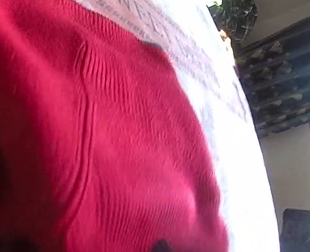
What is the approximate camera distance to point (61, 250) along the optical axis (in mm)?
99

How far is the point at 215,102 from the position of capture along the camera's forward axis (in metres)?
0.560

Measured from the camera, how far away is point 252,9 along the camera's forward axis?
2.202 meters

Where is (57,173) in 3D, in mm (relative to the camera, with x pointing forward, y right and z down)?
(105, -36, 17)

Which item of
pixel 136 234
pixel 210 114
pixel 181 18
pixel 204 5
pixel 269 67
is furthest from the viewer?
pixel 269 67

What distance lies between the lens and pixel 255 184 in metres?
0.689

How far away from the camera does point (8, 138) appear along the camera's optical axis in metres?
0.106

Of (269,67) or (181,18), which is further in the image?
(269,67)

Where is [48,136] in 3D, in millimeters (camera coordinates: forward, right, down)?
(108, -40, 4)

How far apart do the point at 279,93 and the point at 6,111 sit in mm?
2719

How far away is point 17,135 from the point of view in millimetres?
106

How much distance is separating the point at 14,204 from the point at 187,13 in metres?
0.676

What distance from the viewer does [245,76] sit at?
2736mm

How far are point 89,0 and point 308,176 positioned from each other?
2.516m

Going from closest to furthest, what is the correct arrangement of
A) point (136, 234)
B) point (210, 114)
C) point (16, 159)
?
point (16, 159) → point (136, 234) → point (210, 114)

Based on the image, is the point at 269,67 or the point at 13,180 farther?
the point at 269,67

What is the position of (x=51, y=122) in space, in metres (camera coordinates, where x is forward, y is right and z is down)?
(0.111, -0.040, -0.002)

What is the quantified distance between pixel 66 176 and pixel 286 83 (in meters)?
2.747

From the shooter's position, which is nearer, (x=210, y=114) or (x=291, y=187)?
(x=210, y=114)

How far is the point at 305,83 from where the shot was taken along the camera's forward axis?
7.951ft

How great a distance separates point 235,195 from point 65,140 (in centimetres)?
41.9

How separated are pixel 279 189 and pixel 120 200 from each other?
2.559 meters

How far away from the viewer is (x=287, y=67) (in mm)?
2540
